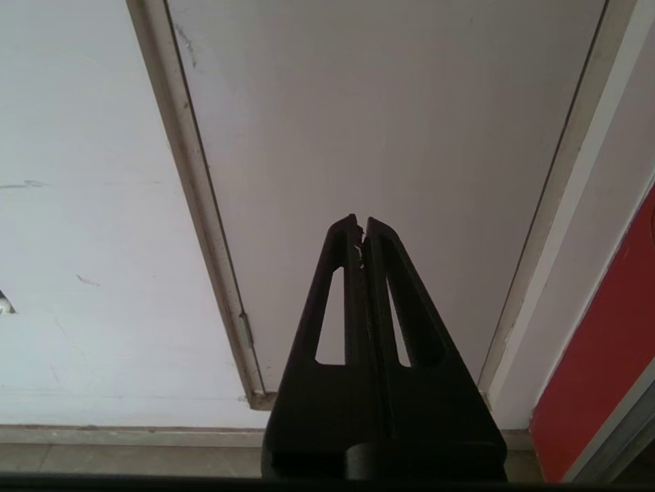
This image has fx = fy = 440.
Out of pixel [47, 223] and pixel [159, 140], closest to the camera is pixel [159, 140].
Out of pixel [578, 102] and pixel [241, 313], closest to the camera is pixel [578, 102].
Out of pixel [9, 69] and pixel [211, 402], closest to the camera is pixel [9, 69].
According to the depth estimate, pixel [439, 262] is 43.3 inches from the camera.
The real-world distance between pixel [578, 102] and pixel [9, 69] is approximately 41.2 inches.
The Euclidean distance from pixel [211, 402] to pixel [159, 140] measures 38.5 inches.
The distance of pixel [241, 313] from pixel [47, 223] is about 20.6 inches.
